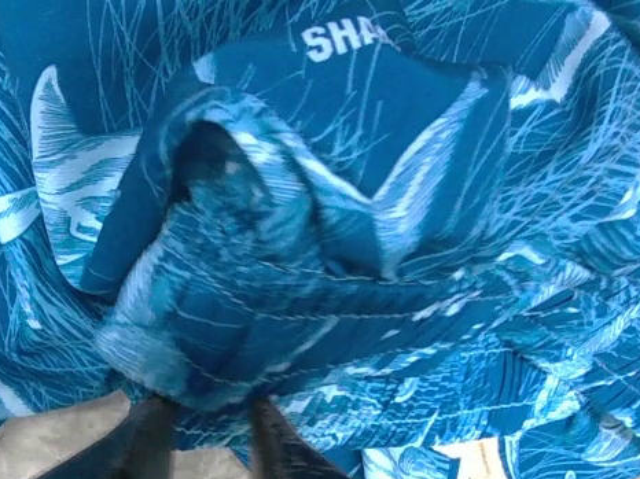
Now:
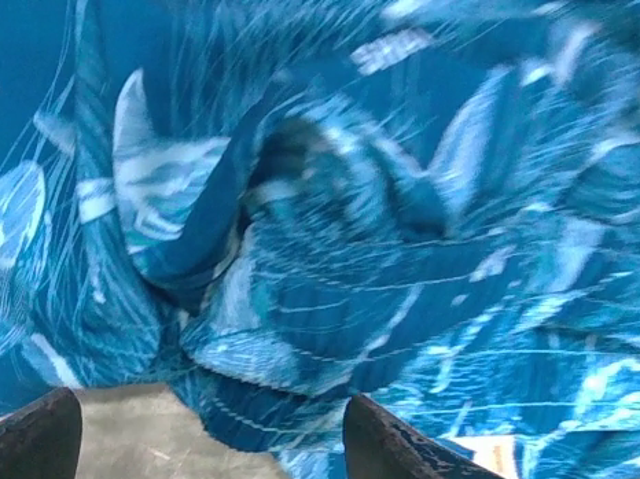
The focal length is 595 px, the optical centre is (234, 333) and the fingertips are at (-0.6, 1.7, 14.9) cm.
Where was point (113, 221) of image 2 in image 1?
[36, 237]
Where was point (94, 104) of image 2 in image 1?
out of view
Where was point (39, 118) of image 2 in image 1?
out of view
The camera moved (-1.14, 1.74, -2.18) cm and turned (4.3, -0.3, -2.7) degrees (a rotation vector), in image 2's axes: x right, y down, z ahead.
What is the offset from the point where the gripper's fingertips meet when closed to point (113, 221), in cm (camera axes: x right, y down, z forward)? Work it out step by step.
Same point in image 1: (36, 237)
Lens distortion: small
With the camera's turn undone = (36, 237) rotated by (-4.3, 0.3, 2.7) degrees = (45, 273)
Disparity in x = 45 - 113 = -68 px
Pixels from centre = 45 - 234 = -189 px
Depth = (focal length · move right - pixels from centre · move ahead) / disparity = (595 · (-1.14) - (-189) · (-2.18)) / (-68) = (-678.3 - 412.02) / (-68) = -1090.32 / (-68) = 16.0 cm
Right of the camera = (x - centre x) · depth / focal length = (113 - 234) · 16.0 / 595 = -3.3 cm
Down from the camera = (y - centre y) · depth / focal length = (221 - 333) · 16.0 / 595 = -3.0 cm
From the fingertips = (right, down, depth) - fingertips = (-3.3, -3.0, 16.0) - (-0.6, 1.7, 14.9) = (-2.7, -4.7, 1.1) cm
If I closed now, would that point be between the fingertips? no
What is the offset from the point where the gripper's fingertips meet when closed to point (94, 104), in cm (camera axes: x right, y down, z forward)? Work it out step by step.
Same point in image 1: out of view, so can't triangulate
Estimated depth ≈ 15.9 cm
Right of the camera = (x - centre x) · depth / focal length = (94 - 234) · 15.9 / 595 = -3.7 cm
Down from the camera = (y - centre y) · depth / focal length = (104 - 333) · 15.9 / 595 = -6.1 cm
From the fingertips = (right, down, depth) - fingertips = (-3.7, -6.1, 15.9) - (-0.6, 1.7, 14.9) = (-3.1, -7.8, 1.0) cm
If I closed now, would that point be between the fingertips? no
